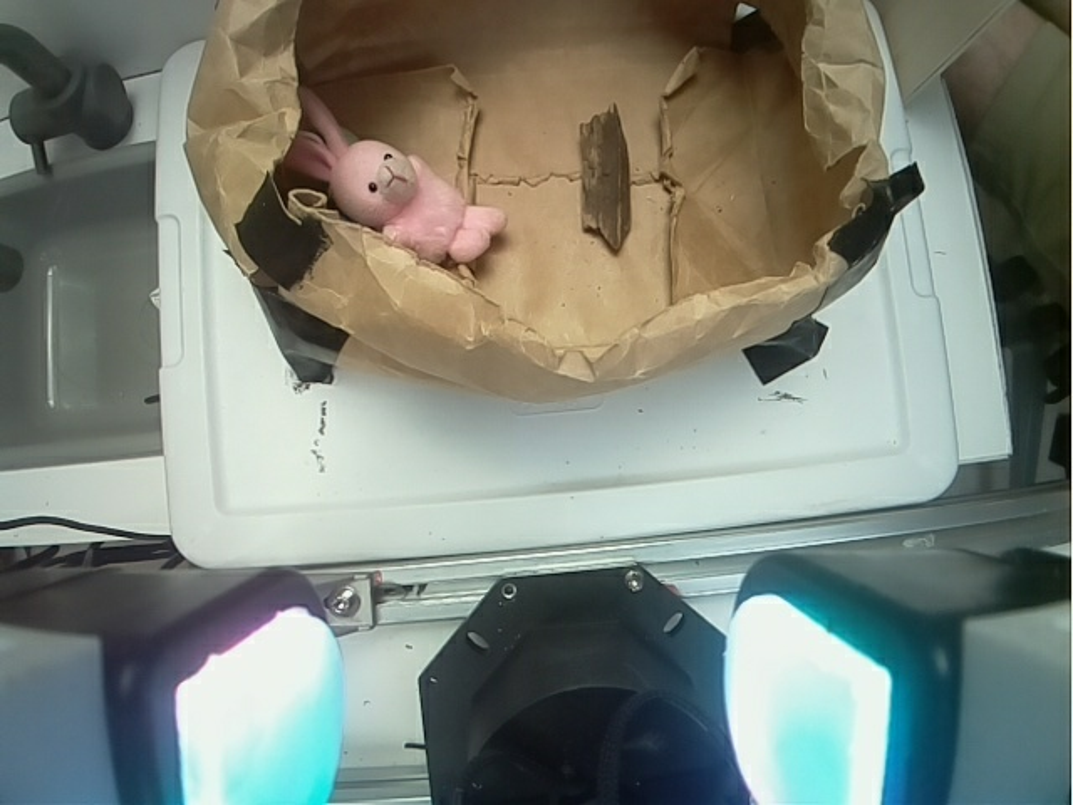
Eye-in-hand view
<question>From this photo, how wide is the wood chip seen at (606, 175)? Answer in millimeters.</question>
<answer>25 mm</answer>
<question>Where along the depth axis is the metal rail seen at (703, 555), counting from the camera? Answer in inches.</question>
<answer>10.9 in</answer>
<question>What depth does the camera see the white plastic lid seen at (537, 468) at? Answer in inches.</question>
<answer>11.1 in</answer>
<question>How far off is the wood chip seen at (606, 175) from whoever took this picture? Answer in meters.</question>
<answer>0.276 m</answer>
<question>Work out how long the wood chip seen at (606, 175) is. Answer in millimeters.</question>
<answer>66 mm</answer>
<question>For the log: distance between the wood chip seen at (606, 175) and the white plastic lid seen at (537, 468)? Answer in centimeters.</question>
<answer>15.2 cm</answer>
